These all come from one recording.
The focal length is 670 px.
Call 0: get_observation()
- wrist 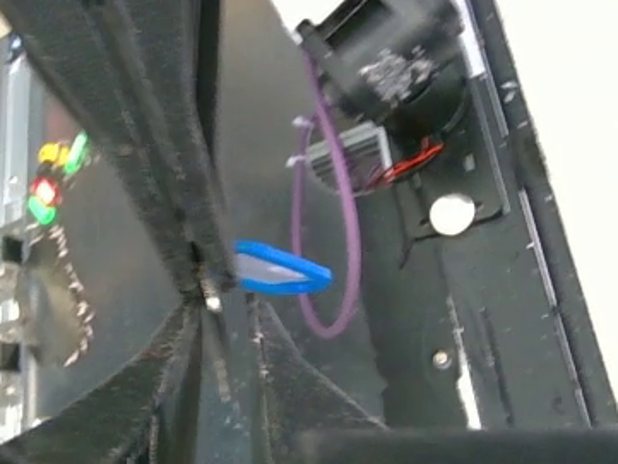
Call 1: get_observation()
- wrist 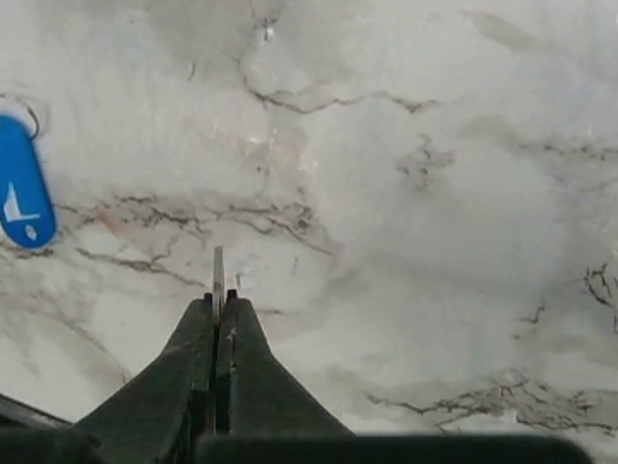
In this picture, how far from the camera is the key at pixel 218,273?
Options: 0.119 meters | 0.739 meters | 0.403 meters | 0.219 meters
0.219 meters
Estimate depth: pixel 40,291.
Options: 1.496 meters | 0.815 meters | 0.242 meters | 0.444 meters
0.242 meters
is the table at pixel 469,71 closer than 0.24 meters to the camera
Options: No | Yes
Yes
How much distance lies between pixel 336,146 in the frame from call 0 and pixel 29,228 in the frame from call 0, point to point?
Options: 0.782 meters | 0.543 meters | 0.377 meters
0.377 meters
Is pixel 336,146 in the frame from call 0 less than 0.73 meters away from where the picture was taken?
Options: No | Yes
Yes
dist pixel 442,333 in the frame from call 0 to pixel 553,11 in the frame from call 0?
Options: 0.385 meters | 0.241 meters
0.241 meters
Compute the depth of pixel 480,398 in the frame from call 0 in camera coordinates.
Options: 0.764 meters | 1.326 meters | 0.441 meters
0.441 meters
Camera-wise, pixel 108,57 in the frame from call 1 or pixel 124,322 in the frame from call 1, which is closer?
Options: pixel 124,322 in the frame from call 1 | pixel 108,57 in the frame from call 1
pixel 108,57 in the frame from call 1
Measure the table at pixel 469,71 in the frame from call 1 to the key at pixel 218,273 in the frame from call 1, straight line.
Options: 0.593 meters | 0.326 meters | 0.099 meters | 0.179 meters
0.099 meters
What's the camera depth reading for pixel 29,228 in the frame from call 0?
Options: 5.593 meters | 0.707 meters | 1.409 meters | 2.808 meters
0.707 meters
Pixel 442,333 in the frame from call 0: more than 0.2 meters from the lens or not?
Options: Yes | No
Yes
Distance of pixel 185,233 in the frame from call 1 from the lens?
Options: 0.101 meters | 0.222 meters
0.222 meters
